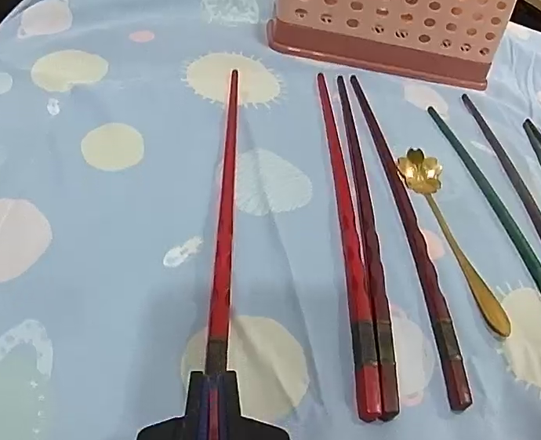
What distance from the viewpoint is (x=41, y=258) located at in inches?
7.21

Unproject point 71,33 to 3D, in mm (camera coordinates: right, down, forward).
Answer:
(-146, -145, 326)

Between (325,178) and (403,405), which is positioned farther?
(325,178)

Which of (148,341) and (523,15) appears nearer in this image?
(148,341)

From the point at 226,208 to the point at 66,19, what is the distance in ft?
0.790

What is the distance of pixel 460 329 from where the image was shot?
19.8 cm

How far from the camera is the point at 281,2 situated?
32.9 cm

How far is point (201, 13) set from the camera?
0.374m

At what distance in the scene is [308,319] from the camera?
0.190m

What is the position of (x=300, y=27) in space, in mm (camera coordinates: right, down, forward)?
(25, -142, 338)

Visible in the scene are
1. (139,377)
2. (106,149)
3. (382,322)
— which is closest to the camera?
(139,377)

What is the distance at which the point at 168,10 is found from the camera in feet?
1.214

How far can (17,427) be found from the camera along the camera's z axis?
0.132 metres

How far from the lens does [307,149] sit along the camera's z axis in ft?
0.873

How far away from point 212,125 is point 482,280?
0.540ft

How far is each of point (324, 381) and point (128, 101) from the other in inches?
7.65

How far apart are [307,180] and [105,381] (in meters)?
0.143

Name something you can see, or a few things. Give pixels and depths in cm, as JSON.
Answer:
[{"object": "red chopstick", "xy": [225, 220], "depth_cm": 21.9}, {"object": "blue spotted tablecloth", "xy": [55, 299], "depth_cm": 17.1}, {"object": "gold flower spoon", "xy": [448, 237], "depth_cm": 23.7}]
